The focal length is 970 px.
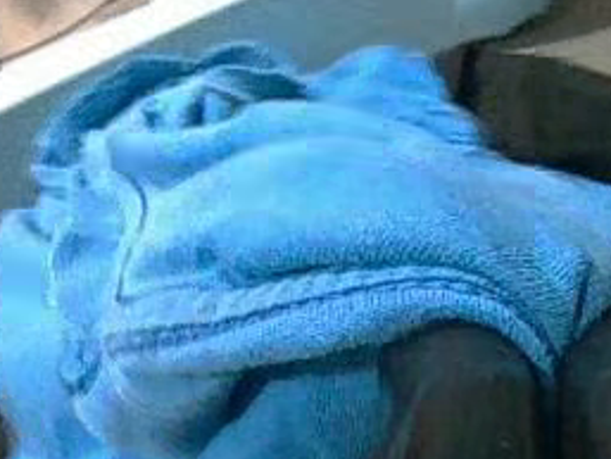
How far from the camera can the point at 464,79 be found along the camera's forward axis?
38.5 cm

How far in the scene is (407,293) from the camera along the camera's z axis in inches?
3.45

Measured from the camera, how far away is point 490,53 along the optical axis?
0.396 metres

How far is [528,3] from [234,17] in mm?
415

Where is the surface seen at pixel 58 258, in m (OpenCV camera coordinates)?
(-0.051, 0.006, 0.215)

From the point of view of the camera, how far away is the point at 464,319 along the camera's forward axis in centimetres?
8.4

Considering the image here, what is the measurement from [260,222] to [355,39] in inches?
13.69

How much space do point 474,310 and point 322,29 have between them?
1.188 ft

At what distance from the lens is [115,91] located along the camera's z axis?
13.92 inches

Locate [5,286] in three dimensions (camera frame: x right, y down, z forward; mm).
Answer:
(-72, 14, 252)

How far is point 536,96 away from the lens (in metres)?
0.372

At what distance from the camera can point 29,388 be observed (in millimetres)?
207

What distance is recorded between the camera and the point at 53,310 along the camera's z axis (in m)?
0.215

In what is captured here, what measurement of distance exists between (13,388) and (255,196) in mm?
123

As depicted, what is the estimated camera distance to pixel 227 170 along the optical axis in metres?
0.121

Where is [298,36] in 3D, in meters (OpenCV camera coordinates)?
(-0.002, -0.082, 0.427)
